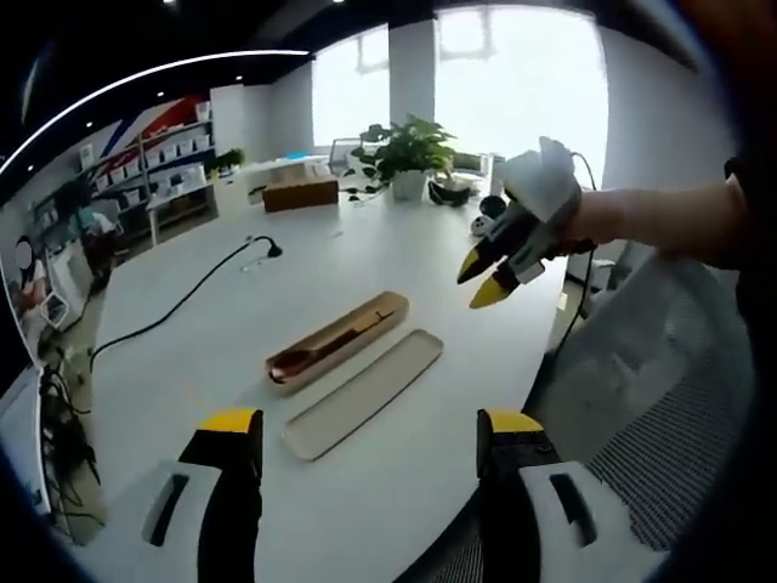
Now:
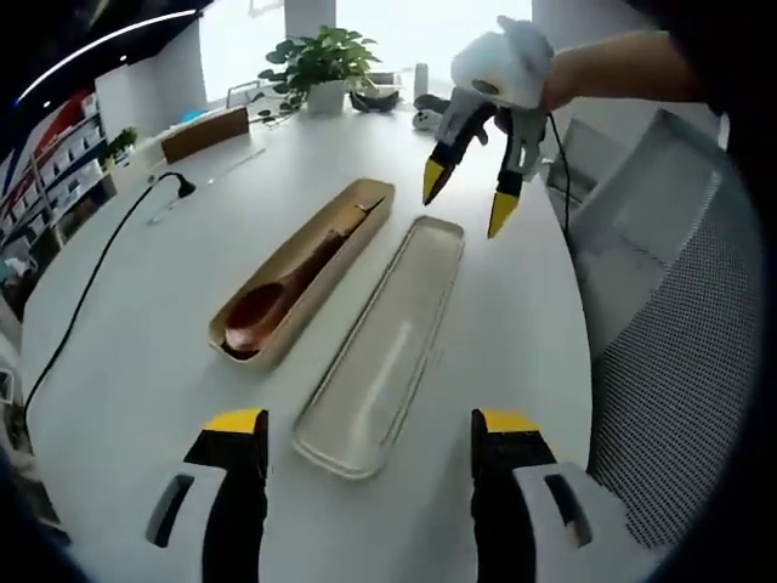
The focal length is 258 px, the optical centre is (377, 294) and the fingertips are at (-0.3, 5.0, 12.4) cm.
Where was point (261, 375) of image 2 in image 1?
[280, 397]
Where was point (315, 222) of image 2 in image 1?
[343, 320]
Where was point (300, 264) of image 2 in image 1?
[324, 344]
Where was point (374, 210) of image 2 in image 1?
[387, 318]
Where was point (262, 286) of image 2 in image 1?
[299, 350]
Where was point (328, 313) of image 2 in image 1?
[329, 377]
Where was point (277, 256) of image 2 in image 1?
[314, 335]
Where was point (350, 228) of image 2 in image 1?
[364, 328]
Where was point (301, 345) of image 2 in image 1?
[308, 388]
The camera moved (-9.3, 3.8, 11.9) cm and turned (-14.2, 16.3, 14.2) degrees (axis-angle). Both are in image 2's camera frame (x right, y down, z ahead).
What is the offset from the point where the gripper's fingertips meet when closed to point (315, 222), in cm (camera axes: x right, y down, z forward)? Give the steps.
In image 1: (343, 320)
Lens distortion: too large to triangulate
Estimated depth ≈ 22.7 cm
Right of the camera ≈ -5.8 cm
Down from the camera ≈ -6.6 cm
Offset = (right, down, depth) − fingertips = (-5.8, -6.6, 22.7) − (-0.3, 5.0, 12.4) = (-5.5, -11.6, 10.3) cm
Between the fingers? no
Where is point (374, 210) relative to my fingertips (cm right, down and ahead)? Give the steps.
In image 1: (387, 318)
Lens distortion: small
Corrected for the turn = (387, 318) rotated by (14.2, -16.3, -14.2) degrees = (310, 260)
Shift in x = 310 − 374 = -64 px
Pixels from centre = 310 − 377 = -67 px
Depth = (focal length × move right − pixels from centre × move ahead) ÷ shift = (258 × (-9.3) − (-67) × 11.9) ÷ (-64) = (-2399.4 − (-797.3)) ÷ (-64) = -1602.1 ÷ (-64) = 25.0 cm
Right of the camera ≈ -0.3 cm
Down from the camera ≈ -8.4 cm
Offset = (right, down, depth) − fingertips = (-0.3, -8.4, 25.0) − (-0.3, 5.0, 12.4) = (0.0, -13.4, 12.6) cm
Between the fingers? no
